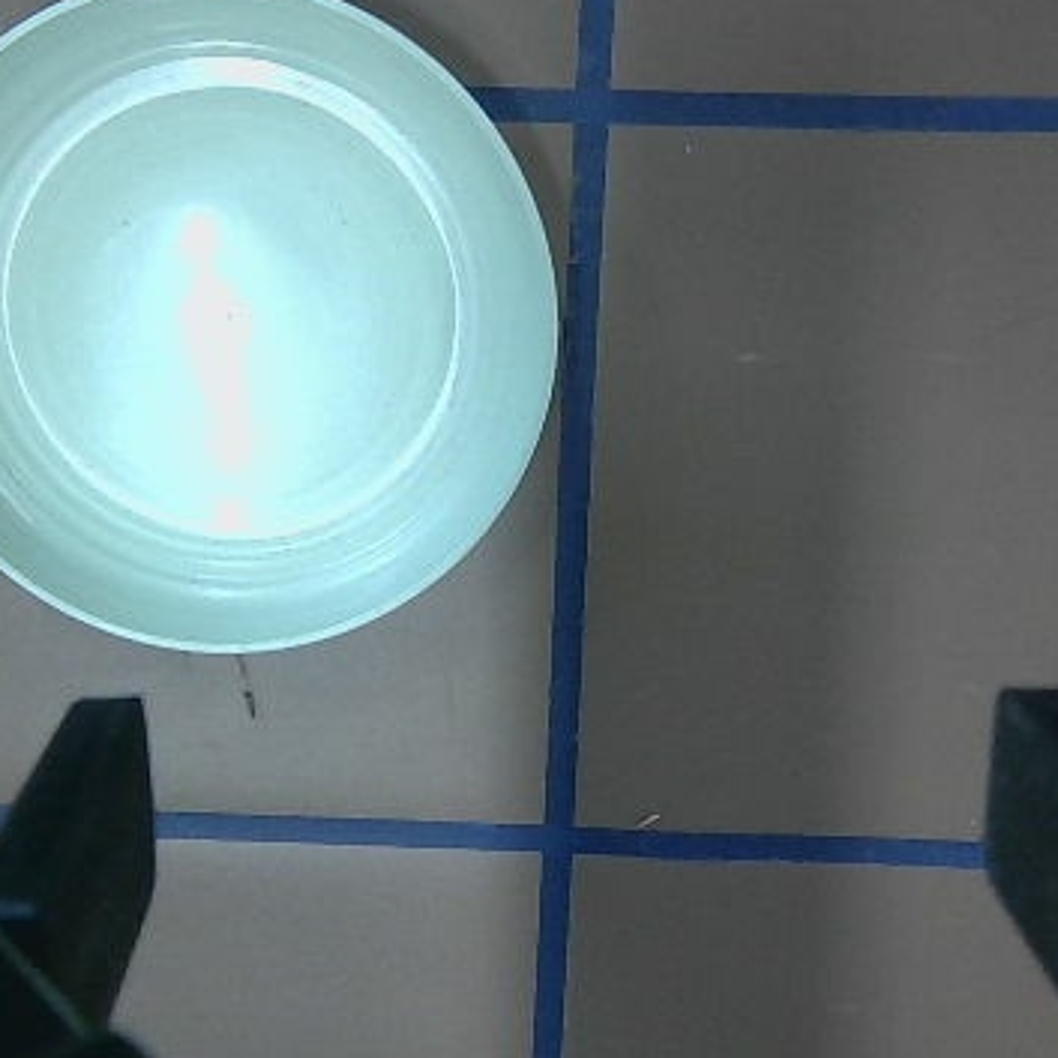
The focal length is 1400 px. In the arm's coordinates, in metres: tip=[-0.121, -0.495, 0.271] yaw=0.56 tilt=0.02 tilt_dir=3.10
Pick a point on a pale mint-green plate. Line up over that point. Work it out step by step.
Pale mint-green plate: pixel (214, 289)
Spot straight below the gripper: (543, 356)
Offset right in the image ≈ -0.097 m
Offset up in the image ≈ 0.018 m
Image right, in the arm's axes = (cos(yaw), sin(yaw)) = (cos(0.56), sin(0.56)) = (0.847, 0.531)
Image up, in the arm's axes = (-sin(yaw), cos(yaw)) = (-0.531, 0.847)
Move = offset right · image right + offset up · image up = -0.097 · (0.847, 0.531) + 0.018 · (-0.531, 0.847) = (-0.092, -0.036) m
Goal = tip + move = (-0.121, -0.495) + (-0.092, -0.036) = (-0.213, -0.531) m
Length of the move = √((-0.092)² + (-0.036)²) = 0.099 m
Already lined up (within 0.02 m)? 0.099 ≥ 0.02, so no
